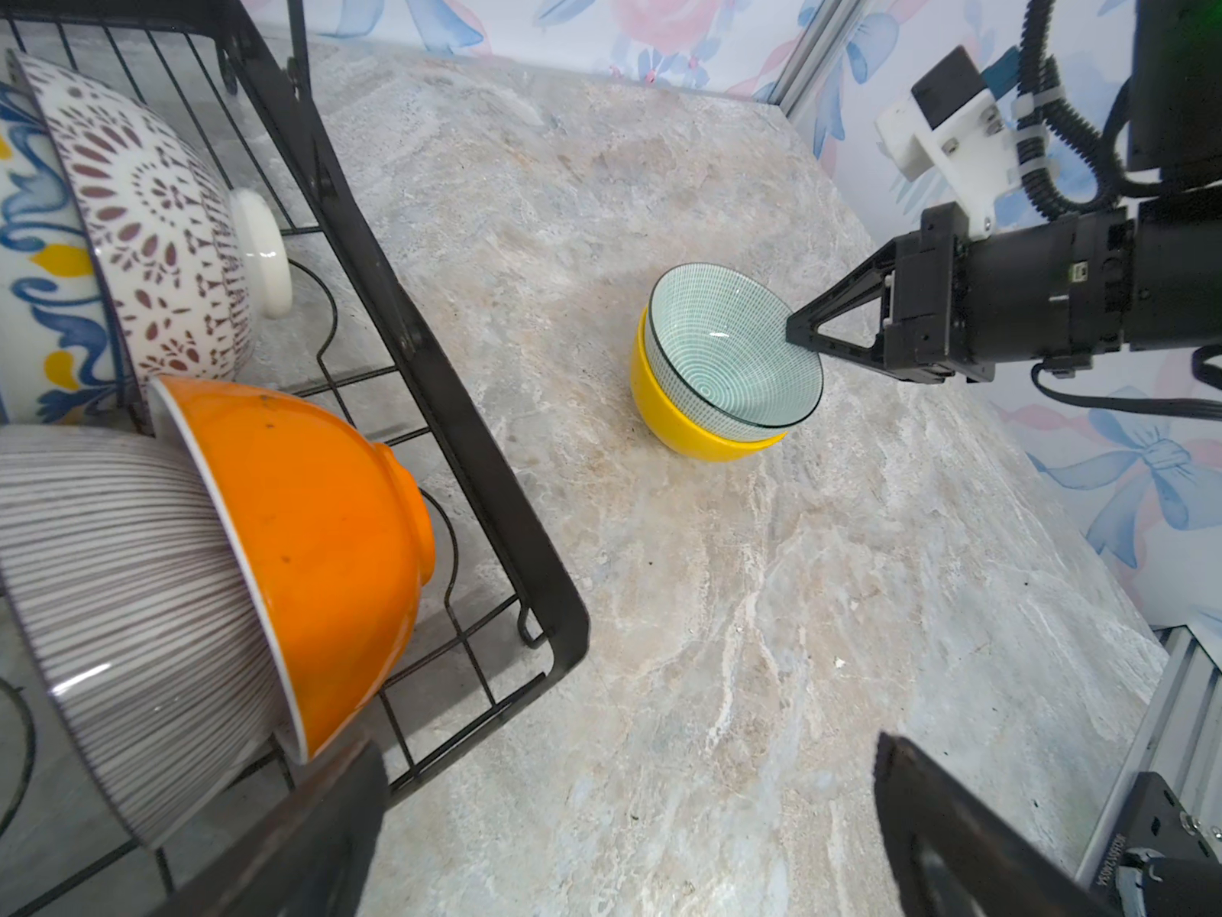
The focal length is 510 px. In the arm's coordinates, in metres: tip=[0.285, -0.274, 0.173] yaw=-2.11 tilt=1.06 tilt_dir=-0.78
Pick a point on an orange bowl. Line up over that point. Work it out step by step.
Orange bowl: pixel (321, 507)
Spot straight below the gripper: (493, 777)
Gap right in the picture ≈ -0.070 m
Gap up in the picture ≈ 0.055 m
Picture right, in the arm's axes = (cos(yaw), sin(yaw)) = (cos(-2.11), sin(-2.11)) = (-0.513, -0.858)
Picture up, in the arm's axes = (-sin(yaw), cos(yaw)) = (0.858, -0.513)
Move = gap right * picture right + gap up * picture up = -0.070 * (-0.513, -0.858) + 0.055 * (0.858, -0.513) = (0.083, 0.032) m
Goal = tip + move = (0.285, -0.274) + (0.083, 0.032) = (0.368, -0.242) m
Length of the move = sqrt(0.083^2 + 0.032^2) = 0.089 m
Lined up to begin with (within 0.02 m)? 0.089 >= 0.02, so no
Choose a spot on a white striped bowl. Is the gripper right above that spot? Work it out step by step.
White striped bowl: pixel (102, 526)
Spot straight below the gripper: (493, 777)
Gap right in the picture ≈ -0.109 m
Gap up in the picture ≈ 0.042 m
Picture right, in the arm's axes = (cos(yaw), sin(yaw)) = (cos(-2.11), sin(-2.11)) = (-0.513, -0.858)
Picture up, in the arm's axes = (-sin(yaw), cos(yaw)) = (0.858, -0.513)
Move = gap right * picture right + gap up * picture up = -0.109 * (-0.513, -0.858) + 0.042 * (0.858, -0.513) = (0.092, 0.072) m
Goal = tip + move = (0.285, -0.274) + (0.092, 0.072) = (0.377, -0.202) m
Length of the move = sqrt(0.092^2 + 0.072^2) = 0.117 m
Lined up (within 0.02 m)? 0.117 >= 0.02, so no
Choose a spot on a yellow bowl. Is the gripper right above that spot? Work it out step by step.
Yellow bowl: pixel (698, 444)
Spot straight below the gripper: (493, 777)
Gap right in the picture ≈ 0.089 m
Gap up in the picture ≈ 0.156 m
Picture right, in the arm's axes = (cos(yaw), sin(yaw)) = (cos(-2.11), sin(-2.11)) = (-0.513, -0.858)
Picture up, in the arm's axes = (-sin(yaw), cos(yaw)) = (0.858, -0.513)
Move = gap right * picture right + gap up * picture up = 0.089 * (-0.513, -0.858) + 0.156 * (0.858, -0.513) = (0.088, -0.156) m
Goal = tip + move = (0.285, -0.274) + (0.088, -0.156) = (0.373, -0.430) m
Length of the move = sqrt(0.088^2 + (-0.156)^2) = 0.179 m
Lined up (within 0.02 m)? 0.179 >= 0.02, so no
